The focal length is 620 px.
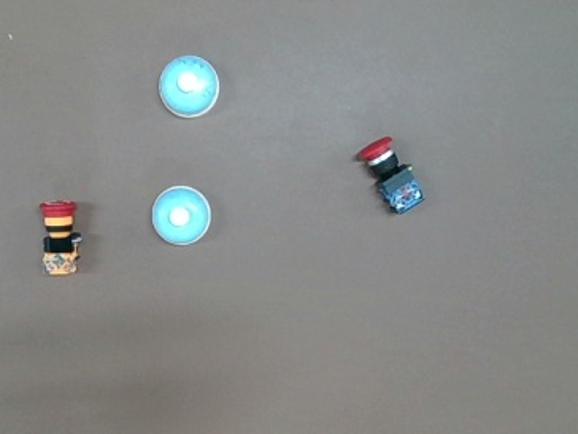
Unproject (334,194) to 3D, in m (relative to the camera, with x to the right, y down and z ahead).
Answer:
(0.048, -0.024, 0.689)

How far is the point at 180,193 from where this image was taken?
649 millimetres

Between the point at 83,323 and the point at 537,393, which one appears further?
the point at 537,393

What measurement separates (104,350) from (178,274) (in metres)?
0.122

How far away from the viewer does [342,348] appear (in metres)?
0.697

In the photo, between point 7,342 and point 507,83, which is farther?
point 507,83

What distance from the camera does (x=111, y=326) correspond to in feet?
2.190

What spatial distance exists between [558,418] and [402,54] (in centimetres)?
45.0

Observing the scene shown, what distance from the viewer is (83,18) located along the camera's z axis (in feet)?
2.134

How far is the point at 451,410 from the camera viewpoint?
2.345 feet

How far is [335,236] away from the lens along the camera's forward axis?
2.267ft

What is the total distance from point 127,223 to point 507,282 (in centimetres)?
42.9

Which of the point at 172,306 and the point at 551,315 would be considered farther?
the point at 551,315

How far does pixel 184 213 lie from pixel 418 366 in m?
0.316

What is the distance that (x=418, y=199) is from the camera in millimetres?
669

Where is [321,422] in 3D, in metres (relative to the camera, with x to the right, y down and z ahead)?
(0.036, 0.235, 0.699)

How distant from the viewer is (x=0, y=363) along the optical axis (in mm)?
655

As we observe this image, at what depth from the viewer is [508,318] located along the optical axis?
0.717 m

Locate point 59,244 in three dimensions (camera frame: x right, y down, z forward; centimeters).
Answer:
(-24.4, 2.8, 63.1)

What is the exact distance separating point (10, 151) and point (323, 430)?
47.0cm

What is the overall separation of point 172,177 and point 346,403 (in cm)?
32.3
